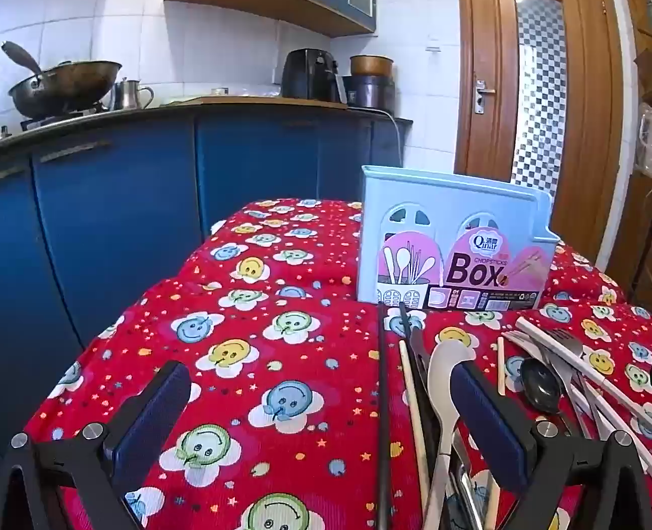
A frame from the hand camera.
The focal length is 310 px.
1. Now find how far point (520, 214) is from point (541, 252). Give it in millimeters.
48 millimeters.
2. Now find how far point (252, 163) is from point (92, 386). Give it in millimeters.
740 millimeters.
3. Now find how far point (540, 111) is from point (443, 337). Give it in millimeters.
1518 millimeters.
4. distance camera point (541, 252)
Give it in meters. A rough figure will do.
0.23 meters.
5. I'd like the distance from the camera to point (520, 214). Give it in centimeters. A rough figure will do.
22 centimeters.
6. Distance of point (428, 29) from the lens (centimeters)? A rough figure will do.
123 centimeters.
